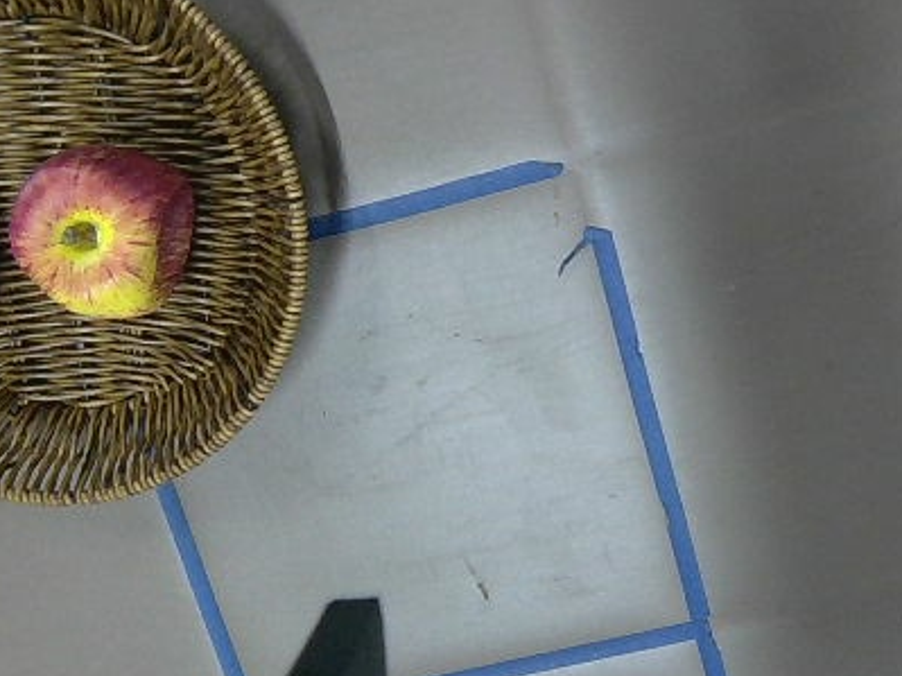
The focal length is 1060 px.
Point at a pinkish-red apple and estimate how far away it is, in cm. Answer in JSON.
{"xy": [100, 229], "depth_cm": 42.3}
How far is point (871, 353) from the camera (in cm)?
48.5
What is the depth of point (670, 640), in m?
0.53
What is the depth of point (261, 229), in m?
0.47
